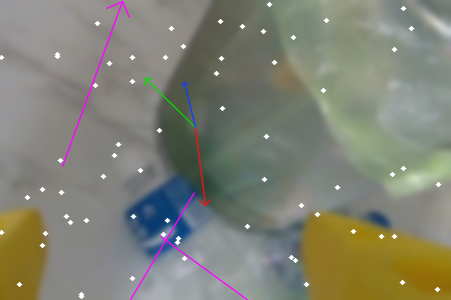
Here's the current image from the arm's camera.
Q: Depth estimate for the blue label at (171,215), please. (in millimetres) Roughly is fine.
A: 328 millimeters.
